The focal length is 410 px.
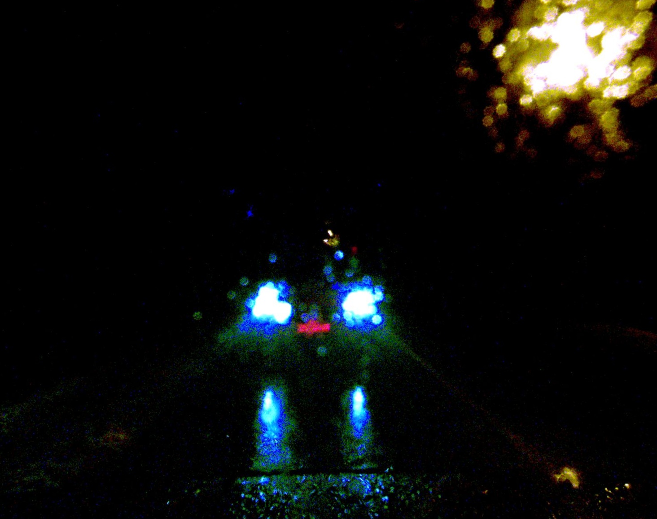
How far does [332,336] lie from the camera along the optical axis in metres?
6.25

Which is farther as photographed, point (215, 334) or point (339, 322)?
point (215, 334)

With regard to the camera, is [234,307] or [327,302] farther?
[234,307]

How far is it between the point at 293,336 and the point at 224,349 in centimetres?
213

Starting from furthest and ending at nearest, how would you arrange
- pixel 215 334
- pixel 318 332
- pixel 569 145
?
pixel 569 145
pixel 215 334
pixel 318 332

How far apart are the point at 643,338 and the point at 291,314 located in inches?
287

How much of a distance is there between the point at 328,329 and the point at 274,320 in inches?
36.3

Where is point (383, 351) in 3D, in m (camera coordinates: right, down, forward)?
(0.98, 1.62, 7.26)

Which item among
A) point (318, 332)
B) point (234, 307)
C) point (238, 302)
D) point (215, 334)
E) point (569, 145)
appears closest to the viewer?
point (318, 332)

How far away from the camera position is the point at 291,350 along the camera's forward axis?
6.26 meters

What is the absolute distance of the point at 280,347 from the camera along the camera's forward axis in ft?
20.6

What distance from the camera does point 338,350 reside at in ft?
24.0

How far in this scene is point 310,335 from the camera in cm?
616

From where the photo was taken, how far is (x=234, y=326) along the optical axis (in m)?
10.4

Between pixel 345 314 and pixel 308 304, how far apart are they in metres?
0.60

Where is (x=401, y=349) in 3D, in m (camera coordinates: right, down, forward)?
(1.31, 1.62, 7.37)

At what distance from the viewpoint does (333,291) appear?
23.3 feet

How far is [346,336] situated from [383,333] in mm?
2926

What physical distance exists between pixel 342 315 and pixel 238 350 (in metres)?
2.38

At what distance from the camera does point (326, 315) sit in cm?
626

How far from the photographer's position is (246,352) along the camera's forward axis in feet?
24.4

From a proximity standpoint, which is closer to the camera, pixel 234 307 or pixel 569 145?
pixel 569 145

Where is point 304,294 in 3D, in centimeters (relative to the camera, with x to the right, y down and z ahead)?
(-42, 60, 699)
